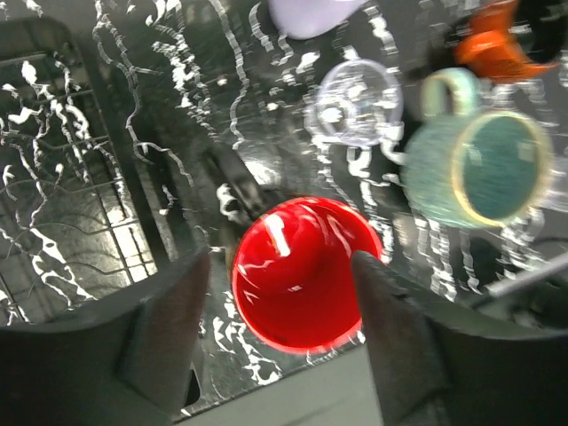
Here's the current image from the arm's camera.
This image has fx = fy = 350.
Does the end effector have to travel left to line up with the teal glazed mug? (Y/N)
N
Test item: indicate whether the handle at (460, 80) is located left or right of the gripper.
Right
Tool tip moves 12cm along its heading. Still short of the handle at (460, 80) afterwards? (Y/N)
Y
would 8cm of forward travel leave the gripper short of the teal glazed mug
(Y/N)
Y
